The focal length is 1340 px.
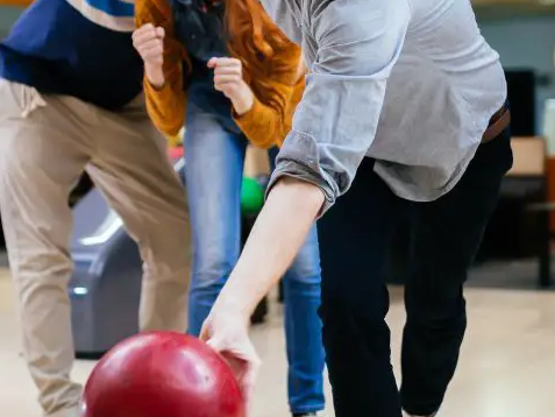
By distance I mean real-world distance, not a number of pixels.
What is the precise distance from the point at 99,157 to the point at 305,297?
22.8 inches

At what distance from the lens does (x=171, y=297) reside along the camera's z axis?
323cm

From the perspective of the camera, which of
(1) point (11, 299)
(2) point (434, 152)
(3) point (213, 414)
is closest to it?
(3) point (213, 414)

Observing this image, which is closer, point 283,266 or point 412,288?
point 283,266

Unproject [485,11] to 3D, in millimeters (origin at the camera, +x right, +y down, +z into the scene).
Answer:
(3461, -3280, 22112)

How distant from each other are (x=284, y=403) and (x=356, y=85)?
2228 millimetres

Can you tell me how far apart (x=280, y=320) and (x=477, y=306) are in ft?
3.25

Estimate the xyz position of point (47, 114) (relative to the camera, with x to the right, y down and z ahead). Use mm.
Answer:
(-516, -211, 3059)

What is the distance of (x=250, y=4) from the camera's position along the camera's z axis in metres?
2.89

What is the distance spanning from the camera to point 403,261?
7.14 m

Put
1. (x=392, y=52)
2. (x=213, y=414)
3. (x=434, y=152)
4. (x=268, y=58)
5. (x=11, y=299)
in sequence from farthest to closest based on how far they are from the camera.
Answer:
(x=11, y=299) → (x=268, y=58) → (x=434, y=152) → (x=392, y=52) → (x=213, y=414)

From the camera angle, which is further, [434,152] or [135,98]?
[135,98]

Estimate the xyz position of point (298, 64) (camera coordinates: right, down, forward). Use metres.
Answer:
(0.05, -0.32, 2.96)

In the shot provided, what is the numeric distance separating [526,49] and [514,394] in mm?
21039

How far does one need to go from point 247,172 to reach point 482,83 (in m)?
3.75

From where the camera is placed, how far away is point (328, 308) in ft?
7.10

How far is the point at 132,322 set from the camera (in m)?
4.84

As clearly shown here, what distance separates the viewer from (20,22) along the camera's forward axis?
3.13 meters

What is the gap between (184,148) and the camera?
10.0 ft

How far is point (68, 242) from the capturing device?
316 centimetres

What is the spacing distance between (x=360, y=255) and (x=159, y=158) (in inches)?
44.3

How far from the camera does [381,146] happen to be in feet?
7.07

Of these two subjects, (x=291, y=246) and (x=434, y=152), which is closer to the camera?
(x=291, y=246)
